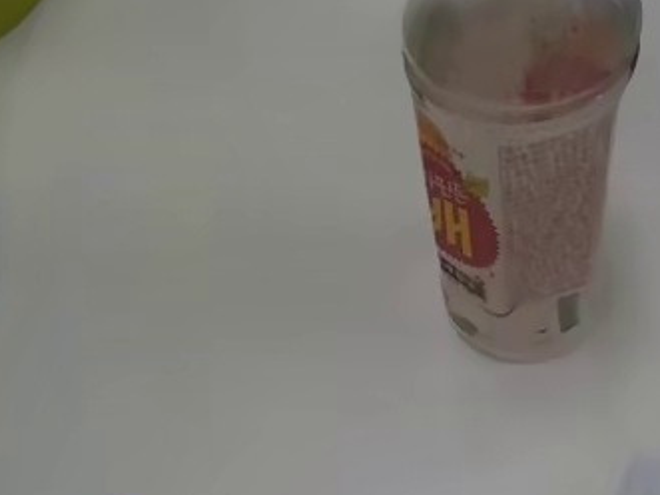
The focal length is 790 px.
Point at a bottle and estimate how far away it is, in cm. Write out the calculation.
Location: (519, 80)
Edge pixels: (404, 32), (630, 81)
Apparent span = sqrt((630 - 404)**2 + (81 - 32)**2) = 231 px
Real span ~ 6.4 cm
Depth = focal length * real span / apparent span = 790 * 6.4 / 231 = 21.9 cm
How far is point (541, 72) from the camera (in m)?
0.202
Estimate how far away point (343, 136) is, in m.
0.406
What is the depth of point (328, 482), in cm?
31.2
